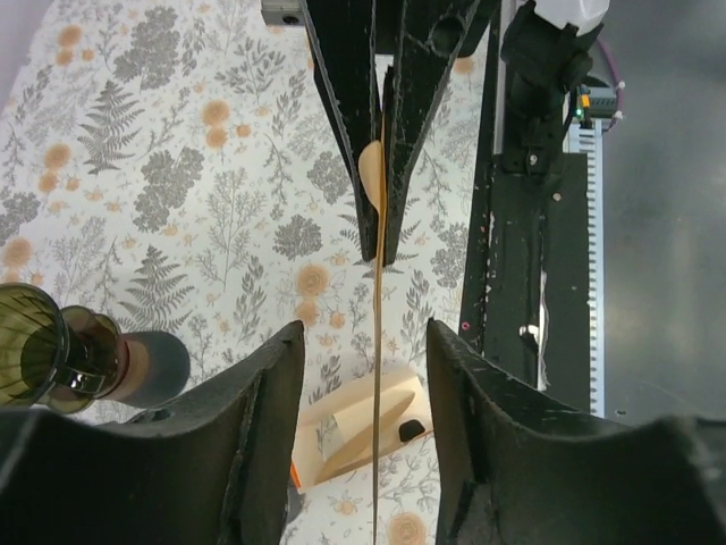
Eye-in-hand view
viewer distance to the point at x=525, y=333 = 49 cm
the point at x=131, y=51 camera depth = 67 cm
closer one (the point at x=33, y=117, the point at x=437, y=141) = The point at x=437, y=141
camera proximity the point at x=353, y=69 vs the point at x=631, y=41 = The point at x=353, y=69
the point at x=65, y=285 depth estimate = 57 cm
